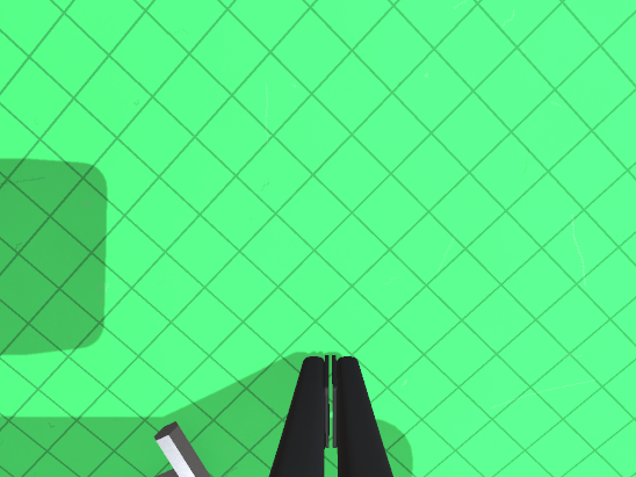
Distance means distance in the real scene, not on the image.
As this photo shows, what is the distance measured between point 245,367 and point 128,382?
38 millimetres

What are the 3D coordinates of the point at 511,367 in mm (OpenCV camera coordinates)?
(60, 40, 158)

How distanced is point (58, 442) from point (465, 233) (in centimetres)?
14.5

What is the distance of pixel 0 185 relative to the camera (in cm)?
15.0

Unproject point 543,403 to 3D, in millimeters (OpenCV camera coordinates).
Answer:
(71, 52, 161)

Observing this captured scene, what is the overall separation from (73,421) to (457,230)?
135mm

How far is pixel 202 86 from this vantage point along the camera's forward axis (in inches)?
5.65

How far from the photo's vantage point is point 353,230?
0.495ft

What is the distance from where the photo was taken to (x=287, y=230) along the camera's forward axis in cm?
15.1

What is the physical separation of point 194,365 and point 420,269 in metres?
0.076

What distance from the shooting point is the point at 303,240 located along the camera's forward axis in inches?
5.97

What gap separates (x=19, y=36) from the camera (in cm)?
14.2

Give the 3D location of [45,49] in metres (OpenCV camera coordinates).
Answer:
(-0.074, -0.052, 0.142)

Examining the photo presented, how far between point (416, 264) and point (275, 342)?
0.049 meters

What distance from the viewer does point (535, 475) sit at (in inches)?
6.52

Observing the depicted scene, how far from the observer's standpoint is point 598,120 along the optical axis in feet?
0.471

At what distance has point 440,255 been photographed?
0.498ft

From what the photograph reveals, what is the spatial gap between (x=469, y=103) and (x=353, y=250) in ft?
0.170
